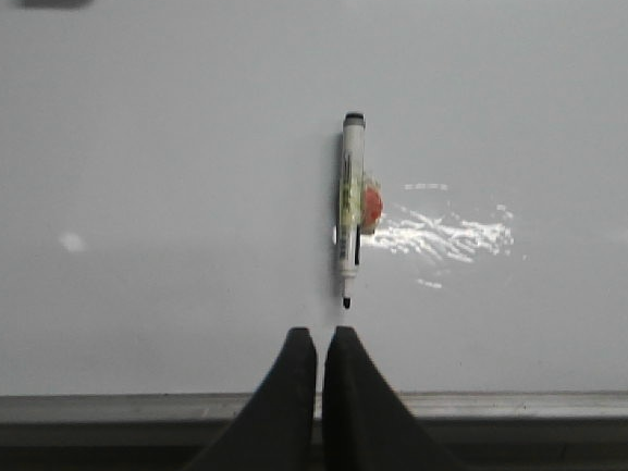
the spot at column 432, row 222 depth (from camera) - 382 millimeters
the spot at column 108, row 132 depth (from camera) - 377 millimeters
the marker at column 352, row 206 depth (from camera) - 358 millimeters
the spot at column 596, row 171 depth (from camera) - 383 millimeters
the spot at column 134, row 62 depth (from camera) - 379 millimeters
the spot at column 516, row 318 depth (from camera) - 381 millimeters
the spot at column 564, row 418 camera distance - 376 millimeters
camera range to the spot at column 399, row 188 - 382 millimeters
